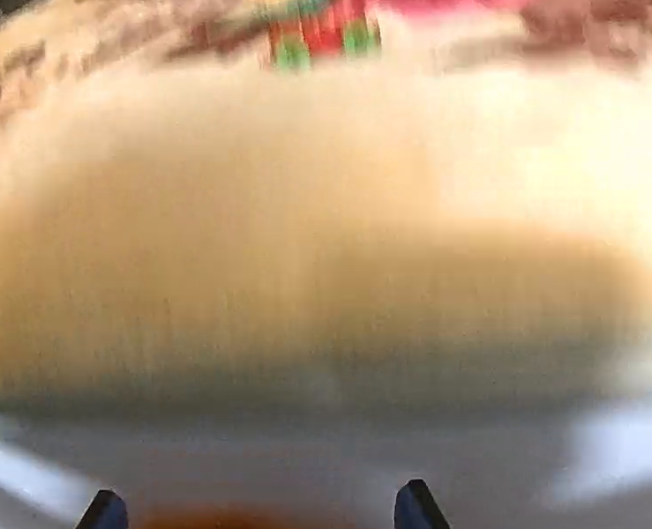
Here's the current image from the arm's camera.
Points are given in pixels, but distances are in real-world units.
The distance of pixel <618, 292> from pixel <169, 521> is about 32 centimetres.
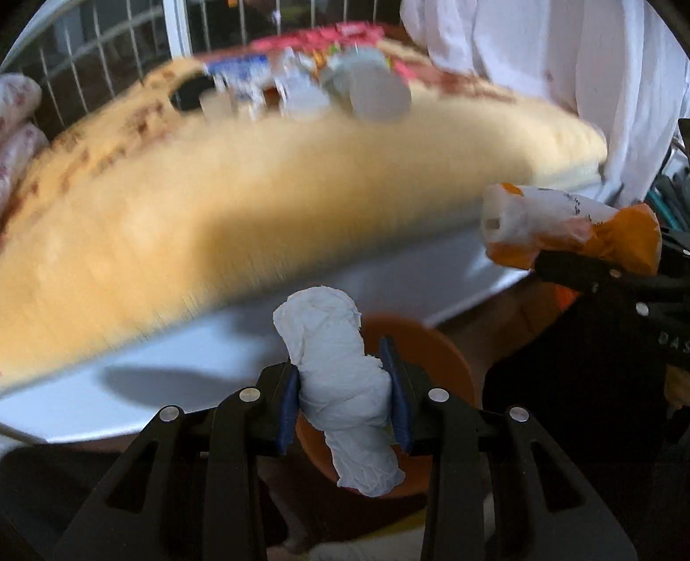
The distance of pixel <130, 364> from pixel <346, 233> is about 27 centimetres.
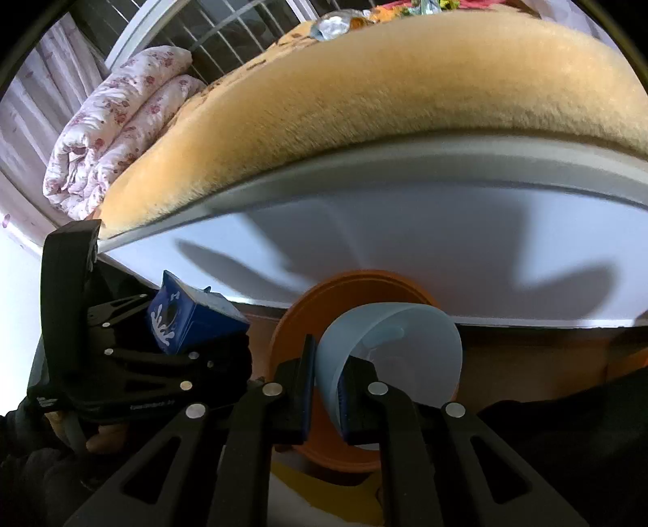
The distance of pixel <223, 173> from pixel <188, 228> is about 21 centimetres.
